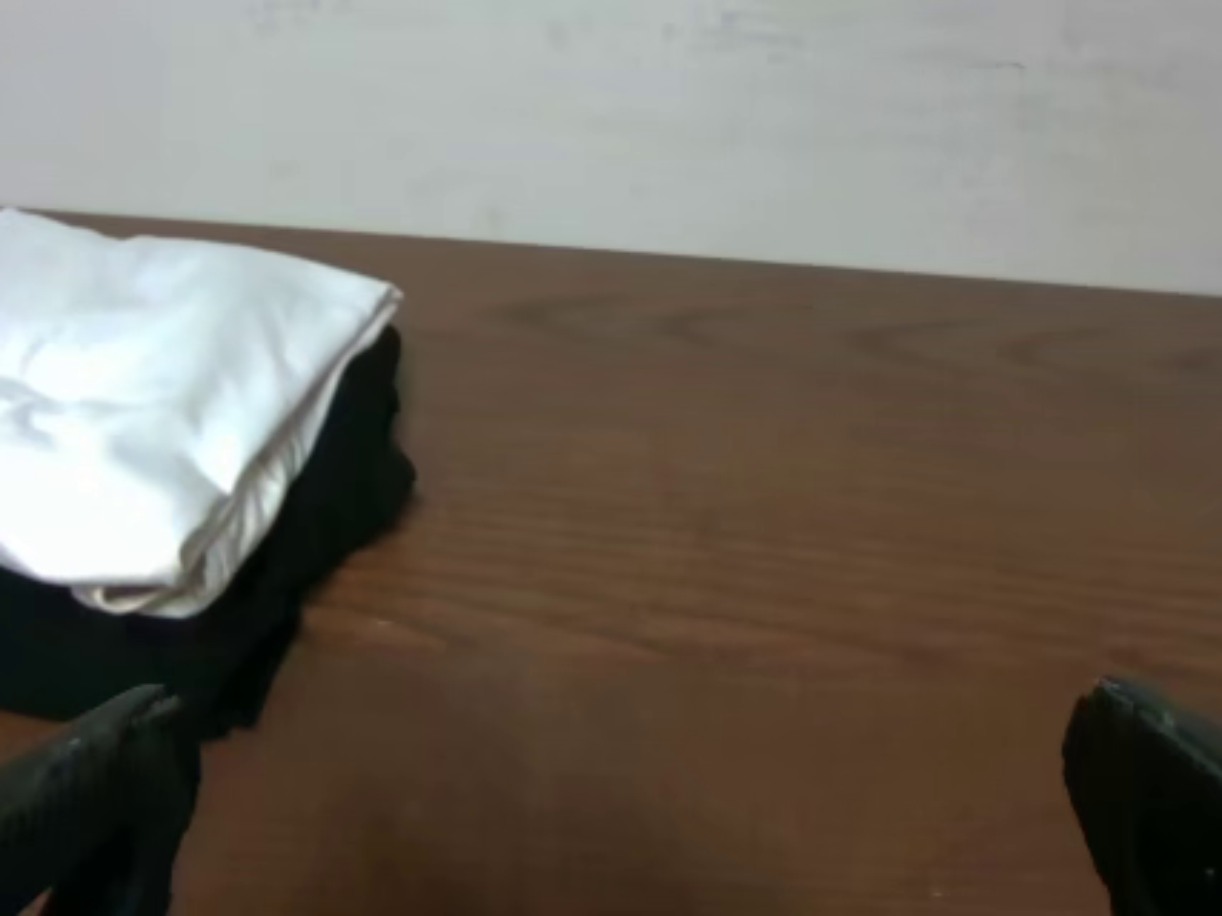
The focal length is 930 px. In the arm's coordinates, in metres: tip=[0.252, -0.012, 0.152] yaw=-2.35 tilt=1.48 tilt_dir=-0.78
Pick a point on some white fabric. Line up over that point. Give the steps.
White fabric: pixel (41, 402)
Going straight down, the gripper lands: below the image
Offset right in the image ~ -0.170 m
Offset up in the image ~ 0.169 m
Image right, in the arm's axes = (cos(yaw), sin(yaw)) = (cos(-2.35), sin(-2.35)) = (-0.703, -0.711)
Image up, in the arm's axes = (-sin(yaw), cos(yaw)) = (0.711, -0.703)
Move = offset right * image right + offset up * image up = -0.170 * (-0.703, -0.711) + 0.169 * (0.711, -0.703) = (0.240, 0.002) m
Target = tip + move = (0.252, -0.012) + (0.240, 0.002) = (0.492, -0.010) m
Distance to move = sqrt(0.240**2 + 0.002**2) = 0.240 m
Already lined up (within 0.02 m)? 0.240 >= 0.02, so no
